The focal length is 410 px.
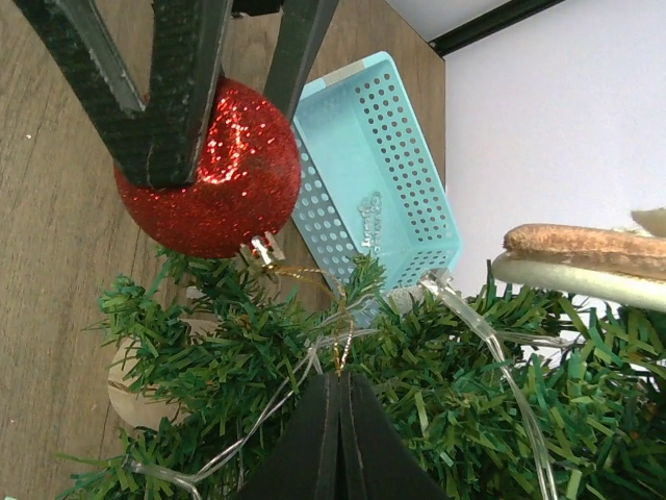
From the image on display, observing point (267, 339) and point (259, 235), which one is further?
point (267, 339)

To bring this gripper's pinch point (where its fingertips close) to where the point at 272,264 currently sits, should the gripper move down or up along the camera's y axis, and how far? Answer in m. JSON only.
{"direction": "up", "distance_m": 0.031}

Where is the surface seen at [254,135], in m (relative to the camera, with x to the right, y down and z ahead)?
(-0.018, -0.027, 0.098)

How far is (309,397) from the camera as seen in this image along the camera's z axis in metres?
0.08

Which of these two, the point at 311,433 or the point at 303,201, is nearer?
the point at 311,433

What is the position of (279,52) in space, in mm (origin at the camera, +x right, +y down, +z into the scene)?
(-16, -62, 126)

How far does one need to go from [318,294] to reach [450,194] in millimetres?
412

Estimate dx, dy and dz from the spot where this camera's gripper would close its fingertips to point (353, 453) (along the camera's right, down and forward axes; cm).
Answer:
(0.2, -0.3, -3.3)

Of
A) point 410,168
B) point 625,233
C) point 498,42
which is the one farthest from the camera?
point 498,42

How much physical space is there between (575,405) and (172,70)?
0.416 feet

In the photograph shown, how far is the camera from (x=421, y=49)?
2.433ft

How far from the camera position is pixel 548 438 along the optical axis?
103mm

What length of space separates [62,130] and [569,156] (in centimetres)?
67.6

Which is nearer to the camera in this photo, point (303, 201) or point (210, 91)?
point (210, 91)

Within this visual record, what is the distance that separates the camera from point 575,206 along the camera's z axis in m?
0.62

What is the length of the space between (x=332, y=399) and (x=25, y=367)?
0.30 meters

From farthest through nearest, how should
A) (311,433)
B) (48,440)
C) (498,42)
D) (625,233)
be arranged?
(498,42), (48,440), (625,233), (311,433)

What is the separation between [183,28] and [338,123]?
486mm

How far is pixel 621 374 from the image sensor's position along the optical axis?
4.48 inches

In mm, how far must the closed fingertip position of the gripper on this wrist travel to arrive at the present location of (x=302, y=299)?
380

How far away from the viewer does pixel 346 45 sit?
0.58 metres

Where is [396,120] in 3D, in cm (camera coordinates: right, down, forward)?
(8.9, -17.4, 54.5)

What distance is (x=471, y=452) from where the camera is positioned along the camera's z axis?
103 millimetres

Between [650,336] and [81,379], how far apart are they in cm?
34.6

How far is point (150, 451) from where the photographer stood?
0.14 metres

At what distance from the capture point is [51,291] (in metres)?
0.30

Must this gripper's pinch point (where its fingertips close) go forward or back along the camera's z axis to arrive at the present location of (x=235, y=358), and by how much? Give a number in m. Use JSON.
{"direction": "forward", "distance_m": 0.039}
